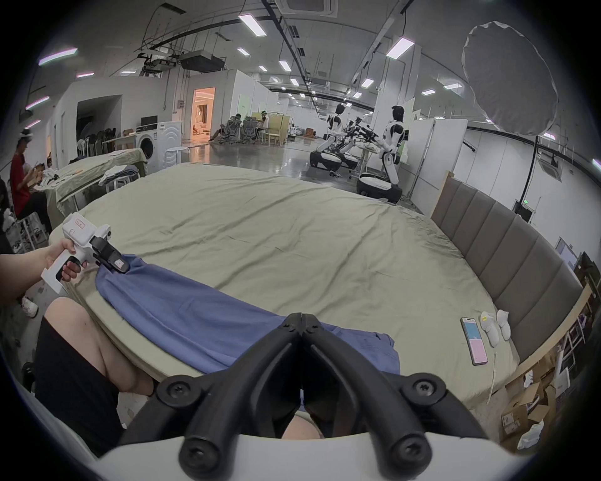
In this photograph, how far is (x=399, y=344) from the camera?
0.974 ft

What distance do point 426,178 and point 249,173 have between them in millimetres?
3070

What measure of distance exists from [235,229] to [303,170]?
337.5 cm

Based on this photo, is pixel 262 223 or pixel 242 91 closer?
pixel 262 223

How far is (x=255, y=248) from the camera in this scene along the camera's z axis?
472mm

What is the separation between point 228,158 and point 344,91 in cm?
668.2

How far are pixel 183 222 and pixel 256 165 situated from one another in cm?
340.1

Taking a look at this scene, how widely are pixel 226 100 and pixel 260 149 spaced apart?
305.2 cm

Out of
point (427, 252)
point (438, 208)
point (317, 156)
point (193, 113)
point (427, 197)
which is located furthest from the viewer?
point (193, 113)

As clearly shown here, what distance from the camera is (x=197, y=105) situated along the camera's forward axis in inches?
217.42

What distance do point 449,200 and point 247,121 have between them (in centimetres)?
661.9

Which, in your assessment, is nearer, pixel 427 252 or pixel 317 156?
pixel 427 252

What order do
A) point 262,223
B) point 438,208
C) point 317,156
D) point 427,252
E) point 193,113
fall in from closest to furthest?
point 262,223 < point 427,252 < point 438,208 < point 317,156 < point 193,113

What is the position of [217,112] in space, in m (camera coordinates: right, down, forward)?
(-3.364, -5.215, 5.499)

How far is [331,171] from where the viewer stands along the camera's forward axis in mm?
3753

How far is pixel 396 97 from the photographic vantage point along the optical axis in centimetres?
404.5

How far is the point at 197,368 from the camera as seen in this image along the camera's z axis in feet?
0.65

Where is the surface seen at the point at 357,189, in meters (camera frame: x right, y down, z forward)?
(0.925, -0.830, 2.709)

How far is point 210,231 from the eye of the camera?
492 mm

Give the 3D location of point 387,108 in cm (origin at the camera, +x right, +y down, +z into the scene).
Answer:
(287.7, -436.8, 436.5)

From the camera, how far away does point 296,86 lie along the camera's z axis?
6253 mm

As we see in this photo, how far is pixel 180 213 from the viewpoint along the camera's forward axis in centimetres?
54.1

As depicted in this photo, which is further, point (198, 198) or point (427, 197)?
point (427, 197)
